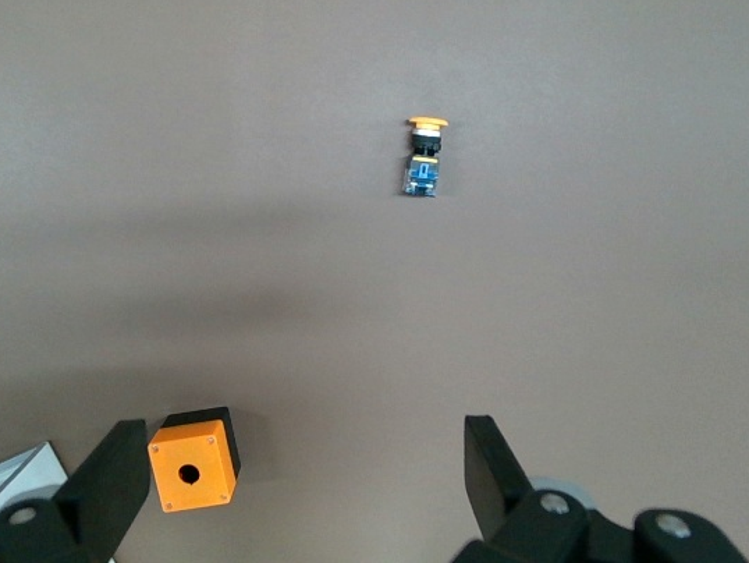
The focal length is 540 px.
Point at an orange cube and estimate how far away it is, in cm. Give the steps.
Location: (191, 460)
Edge pixels: (186, 415), (199, 507)
Span in pixels = sqrt((199 - 186)^2 + (507 - 415)^2) = 93 px
Real span ≈ 9.4 cm
Distance from the camera = focal length * real span / span in pixels = 540 * 9.4 / 93 = 54.6 cm
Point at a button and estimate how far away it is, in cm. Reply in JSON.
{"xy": [425, 158], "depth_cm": 53.0}
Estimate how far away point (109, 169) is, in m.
0.566
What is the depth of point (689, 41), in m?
0.540
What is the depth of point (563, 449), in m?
0.606
